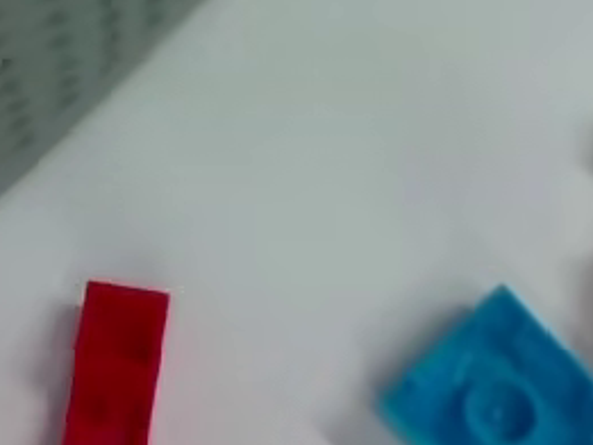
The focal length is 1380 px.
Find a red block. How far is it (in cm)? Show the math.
Position in the image: (123, 318)
Opposite edges: (68, 422), (148, 435)
Apparent size = √((148 - 68)² + (435 - 422)²) = 81 px
Physical size ≈ 1.5 cm
Depth = focal length · physical size / apparent size = 1380 · 1.5 / 81 = 25.6 cm
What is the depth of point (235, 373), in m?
0.257
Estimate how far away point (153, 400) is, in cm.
25.0
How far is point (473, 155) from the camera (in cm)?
27.0
